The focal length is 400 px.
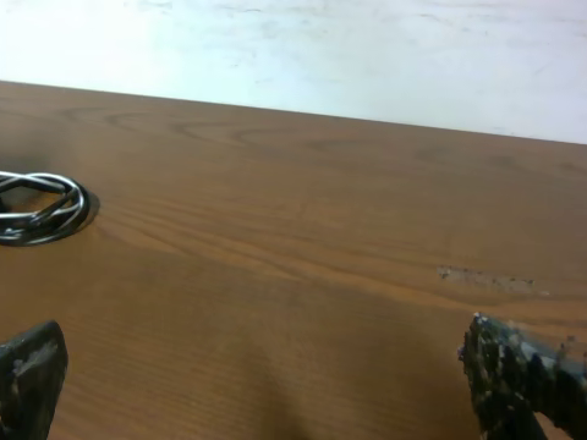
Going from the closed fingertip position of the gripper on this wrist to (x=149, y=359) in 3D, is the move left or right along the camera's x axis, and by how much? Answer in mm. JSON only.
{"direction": "left", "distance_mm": 86}

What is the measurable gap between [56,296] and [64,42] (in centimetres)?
52.5

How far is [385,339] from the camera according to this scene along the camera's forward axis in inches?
10.95

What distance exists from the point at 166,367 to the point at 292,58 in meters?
0.448

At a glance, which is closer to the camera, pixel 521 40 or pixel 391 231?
pixel 391 231

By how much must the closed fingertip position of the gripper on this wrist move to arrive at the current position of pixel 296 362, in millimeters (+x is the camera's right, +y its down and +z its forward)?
(11, 58, 165)

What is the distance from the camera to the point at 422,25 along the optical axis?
494 millimetres

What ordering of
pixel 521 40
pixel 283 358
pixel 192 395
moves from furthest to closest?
pixel 521 40
pixel 283 358
pixel 192 395

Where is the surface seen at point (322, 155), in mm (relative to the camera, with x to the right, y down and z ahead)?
(34, -78, 490)

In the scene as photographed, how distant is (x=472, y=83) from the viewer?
0.519m

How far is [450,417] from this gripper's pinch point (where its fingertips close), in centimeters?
19.1

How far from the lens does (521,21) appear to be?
1.544ft

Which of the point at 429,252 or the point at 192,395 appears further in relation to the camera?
the point at 429,252

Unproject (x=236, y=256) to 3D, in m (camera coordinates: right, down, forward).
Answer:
(-0.049, 0.031, 0.338)

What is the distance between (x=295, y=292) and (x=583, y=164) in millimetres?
398

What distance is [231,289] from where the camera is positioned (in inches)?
12.13

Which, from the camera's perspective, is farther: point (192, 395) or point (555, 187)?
point (555, 187)

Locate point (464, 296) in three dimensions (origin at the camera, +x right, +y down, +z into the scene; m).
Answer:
(0.128, 0.058, 0.313)

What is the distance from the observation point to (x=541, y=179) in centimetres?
45.7

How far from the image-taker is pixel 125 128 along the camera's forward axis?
1.772 feet

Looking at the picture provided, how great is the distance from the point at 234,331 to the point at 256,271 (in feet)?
0.201

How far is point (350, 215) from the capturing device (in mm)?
391

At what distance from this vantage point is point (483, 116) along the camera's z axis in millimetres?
538

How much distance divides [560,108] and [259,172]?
37.8 centimetres

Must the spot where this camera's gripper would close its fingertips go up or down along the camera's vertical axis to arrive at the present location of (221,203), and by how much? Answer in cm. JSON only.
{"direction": "up", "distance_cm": 5.1}

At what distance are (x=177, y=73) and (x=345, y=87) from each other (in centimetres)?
26.1

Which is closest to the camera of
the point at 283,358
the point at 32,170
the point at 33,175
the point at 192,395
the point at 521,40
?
the point at 192,395
